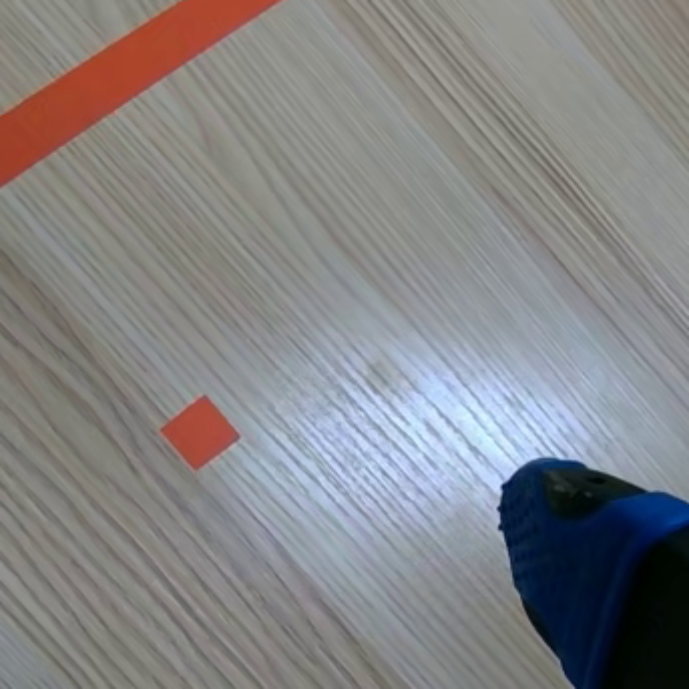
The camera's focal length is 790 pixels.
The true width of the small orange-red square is 19 millimeters.
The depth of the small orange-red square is 269 millimeters.
